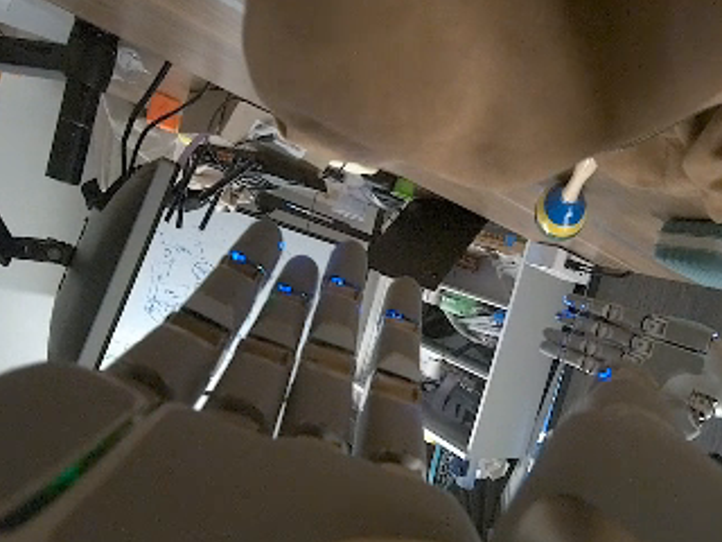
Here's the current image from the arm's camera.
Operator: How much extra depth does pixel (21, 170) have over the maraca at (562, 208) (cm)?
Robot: 154.9
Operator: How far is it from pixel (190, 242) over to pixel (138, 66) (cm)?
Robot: 131.7
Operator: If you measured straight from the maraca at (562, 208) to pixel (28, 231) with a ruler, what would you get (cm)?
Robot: 217.8
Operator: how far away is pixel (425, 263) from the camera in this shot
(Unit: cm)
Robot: 100.9
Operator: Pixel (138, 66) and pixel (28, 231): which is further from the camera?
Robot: pixel (28, 231)
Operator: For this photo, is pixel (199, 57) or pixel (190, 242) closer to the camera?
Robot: pixel (199, 57)
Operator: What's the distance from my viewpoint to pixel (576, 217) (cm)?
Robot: 51.2
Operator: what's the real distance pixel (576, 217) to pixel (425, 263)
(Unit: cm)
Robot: 50.7
